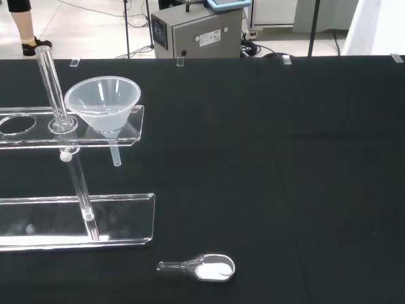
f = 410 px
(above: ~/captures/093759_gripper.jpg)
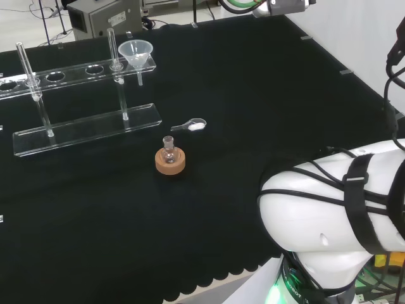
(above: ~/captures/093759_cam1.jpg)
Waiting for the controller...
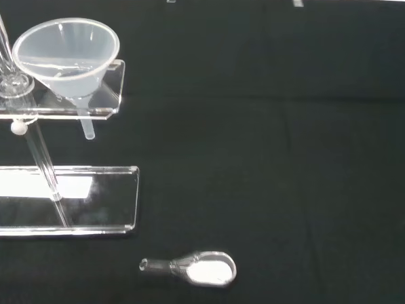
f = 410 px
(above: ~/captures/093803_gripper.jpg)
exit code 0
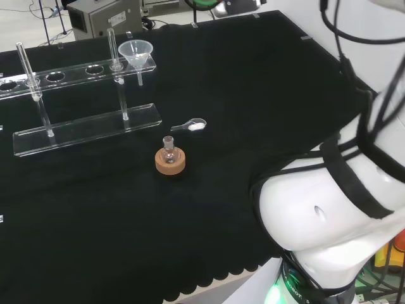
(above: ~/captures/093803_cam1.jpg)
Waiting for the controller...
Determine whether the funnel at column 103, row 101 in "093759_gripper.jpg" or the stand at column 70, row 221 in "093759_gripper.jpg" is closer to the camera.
The funnel.
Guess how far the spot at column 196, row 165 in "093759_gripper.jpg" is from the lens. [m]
Roughly 0.742 meters.
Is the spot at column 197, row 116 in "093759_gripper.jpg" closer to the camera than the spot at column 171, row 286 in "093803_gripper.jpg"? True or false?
False.
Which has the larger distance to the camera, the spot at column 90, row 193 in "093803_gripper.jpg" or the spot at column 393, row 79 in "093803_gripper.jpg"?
The spot at column 393, row 79 in "093803_gripper.jpg".
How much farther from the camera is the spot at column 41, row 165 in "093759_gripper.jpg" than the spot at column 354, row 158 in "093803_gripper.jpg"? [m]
0.147 meters.
